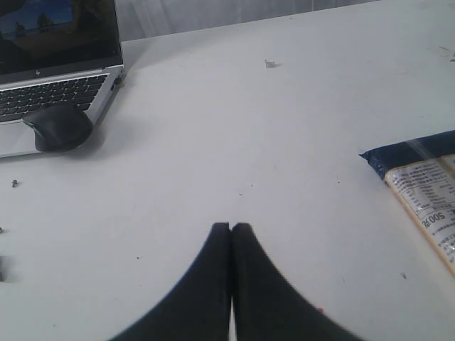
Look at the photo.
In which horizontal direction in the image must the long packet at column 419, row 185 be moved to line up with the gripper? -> left
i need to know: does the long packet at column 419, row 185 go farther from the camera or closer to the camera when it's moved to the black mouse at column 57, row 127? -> farther
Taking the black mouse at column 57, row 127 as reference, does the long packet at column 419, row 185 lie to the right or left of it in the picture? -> right
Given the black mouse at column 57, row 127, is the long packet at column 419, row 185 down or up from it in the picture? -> down
